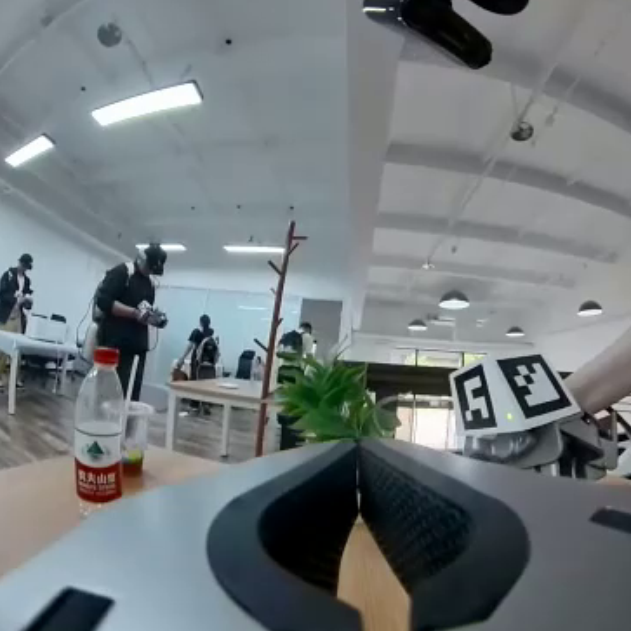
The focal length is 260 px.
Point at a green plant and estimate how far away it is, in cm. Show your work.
Position in the image: (331, 397)
Edge pixels: (275, 399), (374, 399)
Size in pixels = 374 - 275 = 99 px
Actual size ≈ 16.5 cm
Depth = focal length · actual size / size in pixels = 260 · 16.5 / 99 = 43.3 cm
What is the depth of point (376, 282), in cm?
688.5
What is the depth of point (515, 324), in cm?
661.7
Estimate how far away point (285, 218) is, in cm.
521.4
